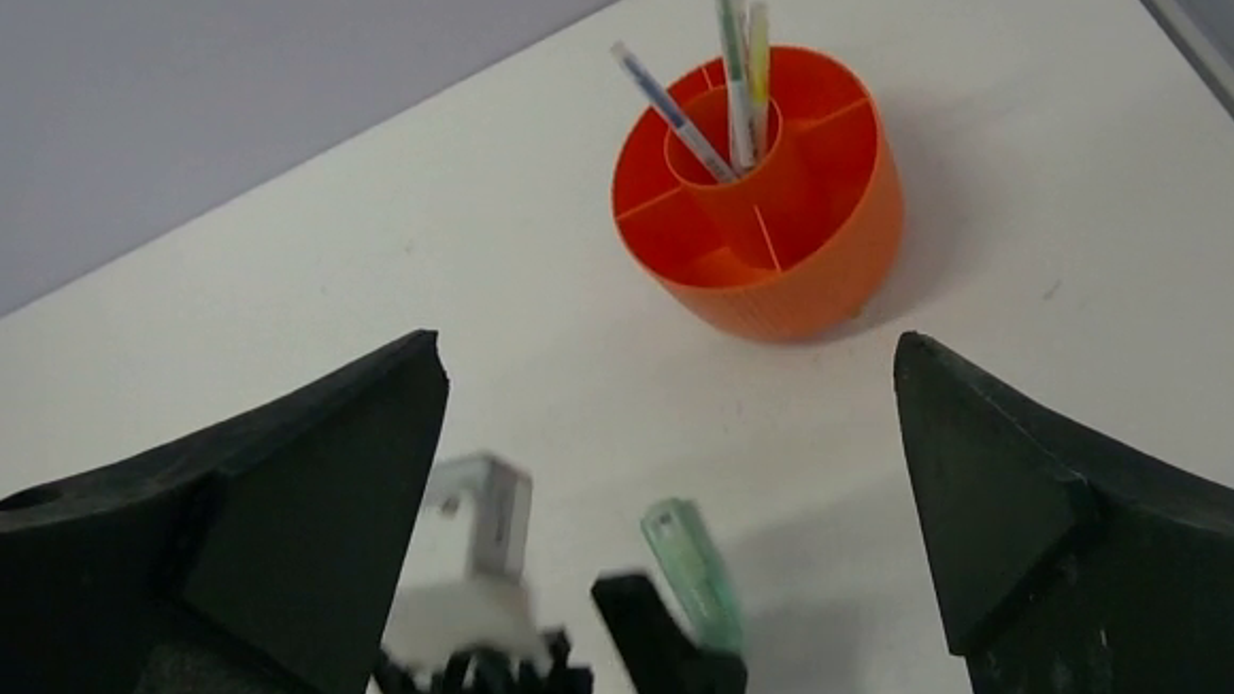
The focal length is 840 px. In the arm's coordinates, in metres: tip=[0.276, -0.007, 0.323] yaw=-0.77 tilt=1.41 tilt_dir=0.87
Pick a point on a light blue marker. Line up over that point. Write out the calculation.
Light blue marker: pixel (660, 96)
Spot straight below the gripper: (950, 587)
Error right in the picture ≈ -0.088 m
Error up in the picture ≈ 0.214 m
Picture right, in the arm's axes = (cos(yaw), sin(yaw)) = (cos(-0.77), sin(-0.77)) = (0.718, -0.696)
Picture up, in the arm's axes = (-sin(yaw), cos(yaw)) = (0.696, 0.718)
Move = error right × picture right + error up × picture up = -0.088 × (0.718, -0.696) + 0.214 × (0.696, 0.718) = (0.086, 0.215) m
Goal = tip + move = (0.276, -0.007) + (0.086, 0.215) = (0.362, 0.208) m
Length of the move = √(0.086² + 0.215²) = 0.232 m
Lined up before moving (within 0.02 m)? 0.232 ≥ 0.02, so no
